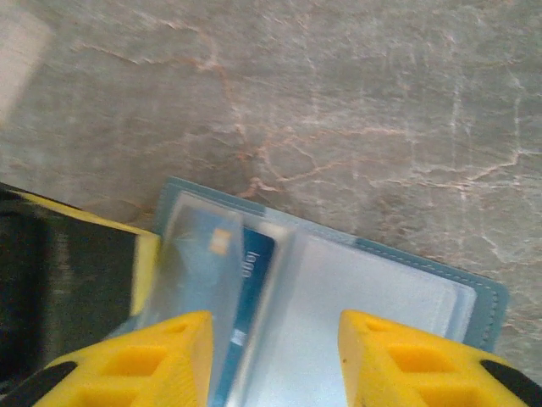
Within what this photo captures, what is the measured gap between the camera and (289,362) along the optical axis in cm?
14.5

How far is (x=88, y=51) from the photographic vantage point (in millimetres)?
193

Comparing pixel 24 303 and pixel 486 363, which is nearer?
pixel 486 363

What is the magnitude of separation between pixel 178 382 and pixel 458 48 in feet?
0.493

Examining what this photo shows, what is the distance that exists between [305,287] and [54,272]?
95 mm

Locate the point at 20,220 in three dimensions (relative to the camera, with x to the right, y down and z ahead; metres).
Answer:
(-0.077, 0.006, 0.099)

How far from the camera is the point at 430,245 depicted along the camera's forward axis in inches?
5.20

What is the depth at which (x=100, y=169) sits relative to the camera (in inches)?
7.33

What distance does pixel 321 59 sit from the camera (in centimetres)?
14.9

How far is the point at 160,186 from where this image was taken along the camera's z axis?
17.3 cm

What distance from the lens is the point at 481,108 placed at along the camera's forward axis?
0.129m

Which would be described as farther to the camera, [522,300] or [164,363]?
[522,300]

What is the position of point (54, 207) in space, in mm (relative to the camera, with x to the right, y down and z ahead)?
(-85, 3, 127)

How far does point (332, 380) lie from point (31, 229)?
12.7cm

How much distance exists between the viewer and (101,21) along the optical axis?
0.191 meters

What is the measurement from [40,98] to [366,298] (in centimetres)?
22.1

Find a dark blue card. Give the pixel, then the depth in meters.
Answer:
[254,280], 0.152 meters
